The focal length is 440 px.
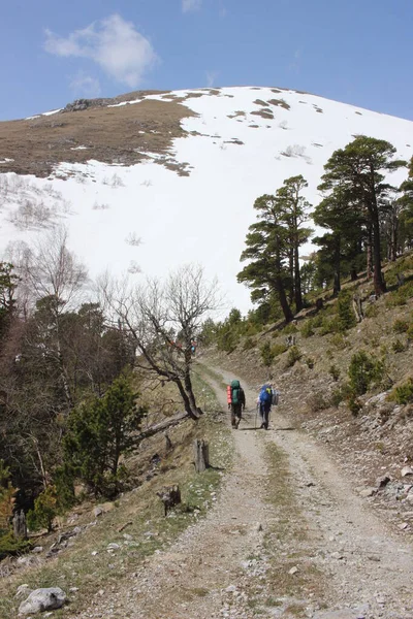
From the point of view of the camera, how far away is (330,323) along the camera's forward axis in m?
22.6

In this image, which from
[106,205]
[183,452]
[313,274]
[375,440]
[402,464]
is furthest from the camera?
[106,205]

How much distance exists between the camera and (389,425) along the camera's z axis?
427 inches

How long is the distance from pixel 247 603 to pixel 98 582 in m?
1.93

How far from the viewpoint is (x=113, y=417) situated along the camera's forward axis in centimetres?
1462

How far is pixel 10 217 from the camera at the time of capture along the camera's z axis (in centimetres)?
5497

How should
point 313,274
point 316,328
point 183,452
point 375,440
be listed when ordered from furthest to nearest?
1. point 313,274
2. point 316,328
3. point 183,452
4. point 375,440

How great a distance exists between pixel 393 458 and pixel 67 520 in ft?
31.6

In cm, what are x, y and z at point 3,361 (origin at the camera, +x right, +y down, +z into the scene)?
(-1080, 278, 2364)

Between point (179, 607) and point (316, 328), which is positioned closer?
point (179, 607)

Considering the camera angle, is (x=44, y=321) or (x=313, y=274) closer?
(x=44, y=321)

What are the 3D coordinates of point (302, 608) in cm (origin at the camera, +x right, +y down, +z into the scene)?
(99, 310, 460)

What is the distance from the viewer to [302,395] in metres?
17.5

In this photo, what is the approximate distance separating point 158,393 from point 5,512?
11482 mm

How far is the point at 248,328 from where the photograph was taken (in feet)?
114

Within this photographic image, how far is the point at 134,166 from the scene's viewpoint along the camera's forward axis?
3093 inches

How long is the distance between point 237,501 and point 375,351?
9725 millimetres

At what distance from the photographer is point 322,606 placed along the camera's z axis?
15.1ft

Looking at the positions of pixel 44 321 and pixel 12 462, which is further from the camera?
pixel 44 321

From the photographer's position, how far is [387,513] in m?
7.34

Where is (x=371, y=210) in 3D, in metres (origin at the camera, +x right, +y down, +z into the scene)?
(8.82, -5.28, 23.77)

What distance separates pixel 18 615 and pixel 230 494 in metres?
4.92

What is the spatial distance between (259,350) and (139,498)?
17.3 metres
